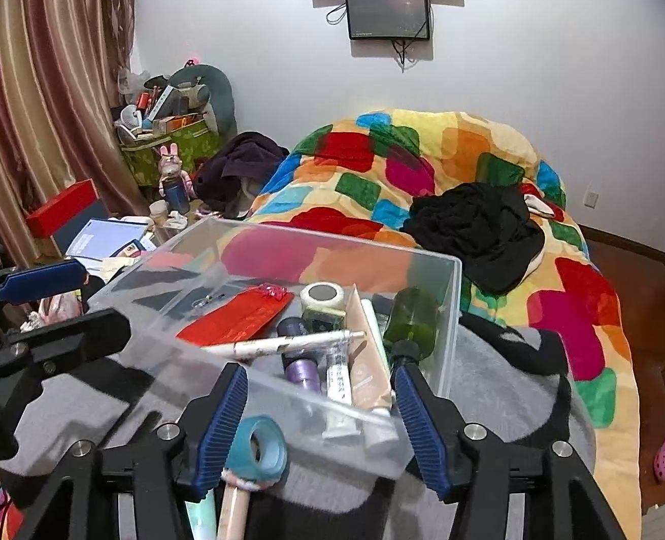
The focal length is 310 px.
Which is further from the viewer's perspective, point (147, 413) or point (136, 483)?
point (147, 413)

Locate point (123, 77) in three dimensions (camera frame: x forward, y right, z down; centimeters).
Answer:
(143.0, -134.3, -130.8)

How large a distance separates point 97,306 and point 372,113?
2.894 ft

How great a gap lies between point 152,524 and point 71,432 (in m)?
0.229

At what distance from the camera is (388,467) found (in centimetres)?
15.4

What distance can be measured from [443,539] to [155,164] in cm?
198.5

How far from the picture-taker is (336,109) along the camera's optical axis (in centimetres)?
157.2

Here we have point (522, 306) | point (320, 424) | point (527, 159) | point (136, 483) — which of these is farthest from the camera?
point (527, 159)

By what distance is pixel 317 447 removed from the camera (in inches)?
6.63

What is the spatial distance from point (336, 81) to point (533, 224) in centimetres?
133.9

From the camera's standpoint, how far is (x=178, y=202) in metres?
1.061

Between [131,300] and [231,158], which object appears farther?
[231,158]

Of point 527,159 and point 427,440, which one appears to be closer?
point 427,440

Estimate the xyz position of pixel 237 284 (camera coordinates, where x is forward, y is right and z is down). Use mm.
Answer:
(333, -103, 15)

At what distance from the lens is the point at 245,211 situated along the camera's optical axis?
0.993m

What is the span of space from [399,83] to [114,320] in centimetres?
168.5

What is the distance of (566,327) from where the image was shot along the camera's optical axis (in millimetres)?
387

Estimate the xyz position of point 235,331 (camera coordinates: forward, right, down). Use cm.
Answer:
(23.9, -7.7, 4.9)

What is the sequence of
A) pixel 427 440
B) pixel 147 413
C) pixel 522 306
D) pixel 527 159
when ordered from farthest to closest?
1. pixel 527 159
2. pixel 522 306
3. pixel 147 413
4. pixel 427 440

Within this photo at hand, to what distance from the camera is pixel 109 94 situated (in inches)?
55.20

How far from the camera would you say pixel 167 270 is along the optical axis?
0.266 m

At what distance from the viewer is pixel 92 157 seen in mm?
1323

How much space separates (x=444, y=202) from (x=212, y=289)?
0.555m
